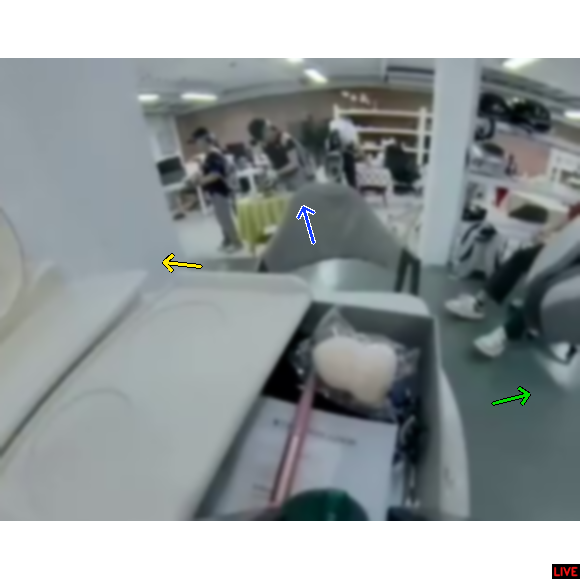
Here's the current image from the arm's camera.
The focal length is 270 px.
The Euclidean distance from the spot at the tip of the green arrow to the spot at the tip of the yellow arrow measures 1.546 m.
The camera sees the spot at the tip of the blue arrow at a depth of 1.012 m.
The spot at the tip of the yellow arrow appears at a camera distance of 0.535 m.
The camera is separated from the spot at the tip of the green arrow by 0.970 m.
